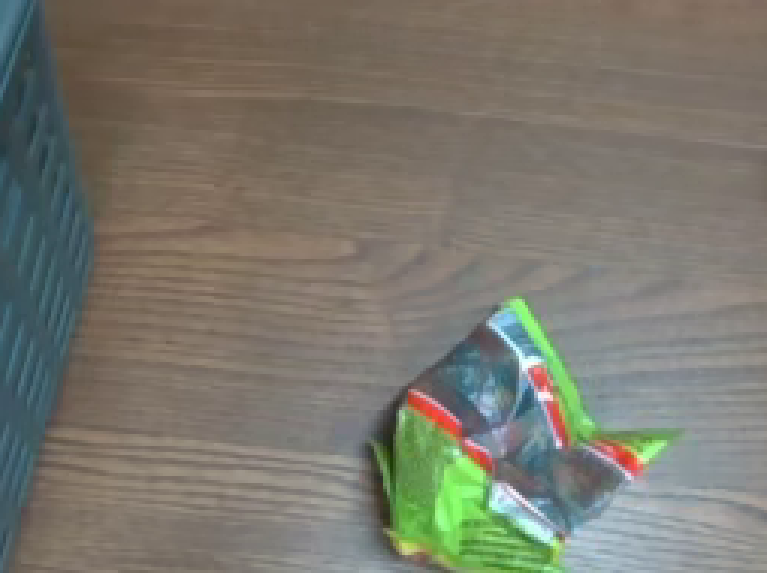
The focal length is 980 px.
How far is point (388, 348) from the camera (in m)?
0.539
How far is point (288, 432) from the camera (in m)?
0.521
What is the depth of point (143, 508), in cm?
50.3
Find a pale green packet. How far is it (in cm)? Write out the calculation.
Position in the image: (505, 465)
Opposite edges: (407, 389), (587, 517)
Size in pixels = √((587 − 407)² + (517 − 389)²) = 221 px
Real size ≈ 10.9 cm
Depth = focal length × real size ÷ size in pixels = 980 × 10.9 ÷ 221 = 48.3 cm
